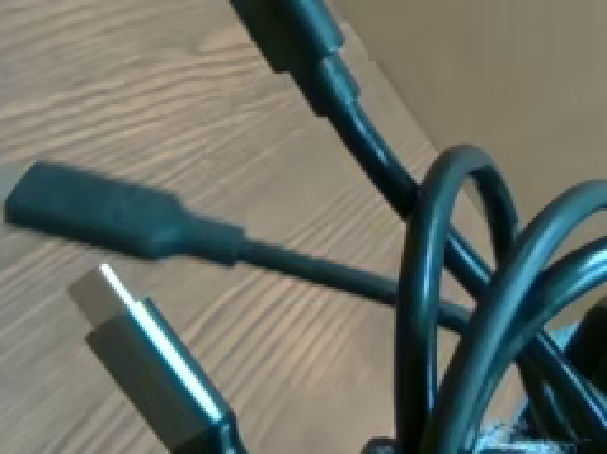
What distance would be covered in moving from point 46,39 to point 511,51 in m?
0.449

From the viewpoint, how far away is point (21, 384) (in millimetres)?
439

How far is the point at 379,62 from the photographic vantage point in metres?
0.876

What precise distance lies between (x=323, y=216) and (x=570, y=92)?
0.989 ft

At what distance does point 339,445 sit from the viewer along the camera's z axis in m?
0.575

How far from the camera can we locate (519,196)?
860 mm

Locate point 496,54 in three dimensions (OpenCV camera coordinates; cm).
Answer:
(19.6, -17.6, 81.6)

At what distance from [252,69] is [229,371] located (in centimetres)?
28.2

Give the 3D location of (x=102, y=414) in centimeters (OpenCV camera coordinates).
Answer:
(-10.2, 9.8, 46.2)

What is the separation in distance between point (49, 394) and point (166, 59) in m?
0.280

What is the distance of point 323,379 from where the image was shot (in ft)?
1.953

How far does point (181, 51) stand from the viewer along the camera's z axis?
2.133ft

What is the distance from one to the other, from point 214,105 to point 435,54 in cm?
29.3

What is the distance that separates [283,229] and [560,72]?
0.348 m

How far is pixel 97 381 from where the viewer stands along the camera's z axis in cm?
47.0

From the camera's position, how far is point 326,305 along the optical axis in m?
0.635

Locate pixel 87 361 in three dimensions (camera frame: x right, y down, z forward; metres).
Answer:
(-0.112, 0.071, 0.471)

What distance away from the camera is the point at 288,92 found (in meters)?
0.731
